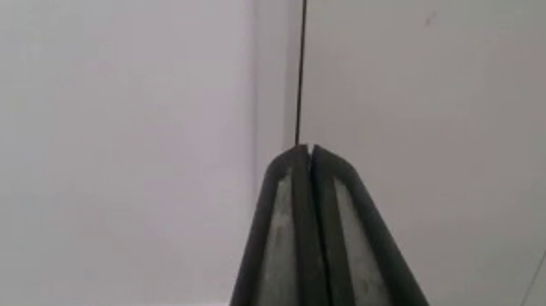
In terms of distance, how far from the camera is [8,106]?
2.185 ft

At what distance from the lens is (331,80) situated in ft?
1.27

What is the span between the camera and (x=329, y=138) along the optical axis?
0.41 m

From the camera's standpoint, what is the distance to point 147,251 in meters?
0.82

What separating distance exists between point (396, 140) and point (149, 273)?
0.53 m

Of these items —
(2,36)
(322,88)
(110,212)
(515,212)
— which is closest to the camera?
(322,88)

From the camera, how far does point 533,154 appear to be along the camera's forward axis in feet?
1.48

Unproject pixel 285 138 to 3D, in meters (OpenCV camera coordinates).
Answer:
(0.007, -0.010, 0.406)

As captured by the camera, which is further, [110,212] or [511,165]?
[110,212]

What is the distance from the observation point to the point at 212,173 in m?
0.75

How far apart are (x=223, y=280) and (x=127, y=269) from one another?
0.446 ft

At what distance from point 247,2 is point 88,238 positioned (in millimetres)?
382

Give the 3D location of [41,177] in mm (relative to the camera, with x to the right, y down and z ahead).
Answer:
(-281, 29, 726)

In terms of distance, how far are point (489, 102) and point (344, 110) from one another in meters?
0.10

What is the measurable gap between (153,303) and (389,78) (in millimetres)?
613

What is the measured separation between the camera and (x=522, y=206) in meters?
0.48

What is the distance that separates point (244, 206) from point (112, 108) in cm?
20.9

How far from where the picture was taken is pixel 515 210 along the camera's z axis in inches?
19.11

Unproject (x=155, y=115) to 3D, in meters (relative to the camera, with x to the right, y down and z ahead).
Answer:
(-0.136, -0.042, 0.693)

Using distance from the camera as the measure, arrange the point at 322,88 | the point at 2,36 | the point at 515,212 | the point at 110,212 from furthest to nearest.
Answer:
the point at 110,212
the point at 2,36
the point at 515,212
the point at 322,88

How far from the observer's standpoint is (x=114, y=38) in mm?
635

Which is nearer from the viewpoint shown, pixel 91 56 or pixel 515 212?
pixel 515 212
